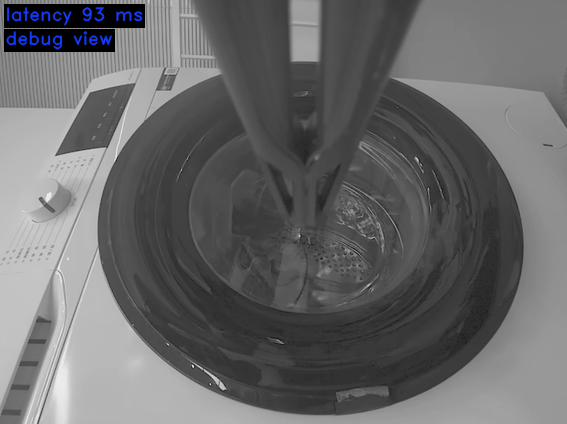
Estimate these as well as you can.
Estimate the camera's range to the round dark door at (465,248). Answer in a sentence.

Its depth is about 0.392 m.

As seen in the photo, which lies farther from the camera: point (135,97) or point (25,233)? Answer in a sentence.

I'd go with point (135,97).

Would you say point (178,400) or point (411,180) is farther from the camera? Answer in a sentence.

It's point (411,180).

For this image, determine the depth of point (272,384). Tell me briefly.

Somewhere near 0.298 m.

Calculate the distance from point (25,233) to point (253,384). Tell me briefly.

0.348 m or so.

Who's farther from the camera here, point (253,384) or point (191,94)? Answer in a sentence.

Point (191,94) is more distant.

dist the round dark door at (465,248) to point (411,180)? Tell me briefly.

About 0.123 m apart.

